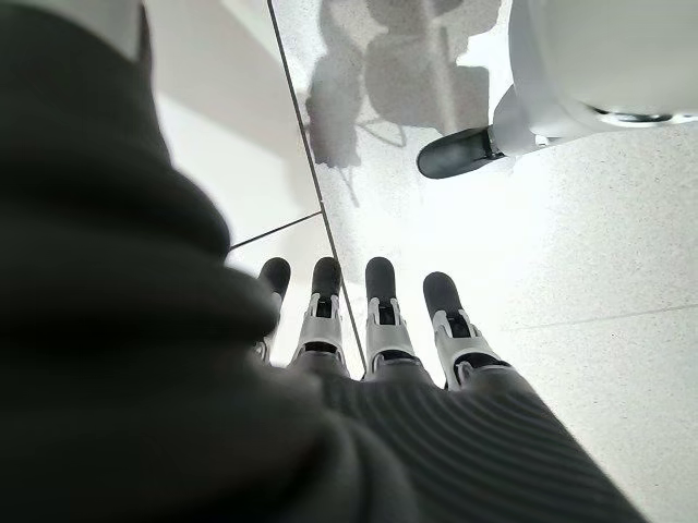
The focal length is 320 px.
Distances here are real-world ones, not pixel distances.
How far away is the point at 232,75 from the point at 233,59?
0.026 meters

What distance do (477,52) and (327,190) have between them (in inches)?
13.17

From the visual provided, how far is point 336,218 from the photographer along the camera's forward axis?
641 millimetres

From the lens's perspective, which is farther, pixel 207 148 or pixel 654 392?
pixel 654 392

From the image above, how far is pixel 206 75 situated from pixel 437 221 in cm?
44.3

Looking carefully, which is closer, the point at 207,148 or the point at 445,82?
the point at 207,148

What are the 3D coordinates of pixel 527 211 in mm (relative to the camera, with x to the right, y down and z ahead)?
(362, -94, 568)

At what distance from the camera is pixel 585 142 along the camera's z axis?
1.725 ft

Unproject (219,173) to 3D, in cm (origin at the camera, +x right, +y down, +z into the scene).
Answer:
(-10.7, -9.6, 33.8)

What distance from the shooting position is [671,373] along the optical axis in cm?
57.0

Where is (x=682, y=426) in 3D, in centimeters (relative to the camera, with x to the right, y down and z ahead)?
(68.5, 30.7, 58.5)

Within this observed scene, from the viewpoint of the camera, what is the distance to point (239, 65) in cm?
40.6

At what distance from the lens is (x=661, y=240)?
0.529 m

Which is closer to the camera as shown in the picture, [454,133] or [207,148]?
[207,148]

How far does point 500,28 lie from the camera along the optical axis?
51.4 cm

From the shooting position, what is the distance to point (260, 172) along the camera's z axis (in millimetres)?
405

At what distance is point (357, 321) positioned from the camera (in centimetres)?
67.0

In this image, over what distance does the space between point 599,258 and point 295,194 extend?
1.762 ft

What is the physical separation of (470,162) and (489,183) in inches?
2.78

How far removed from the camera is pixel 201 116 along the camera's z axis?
32.9cm

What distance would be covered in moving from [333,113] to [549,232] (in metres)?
0.441
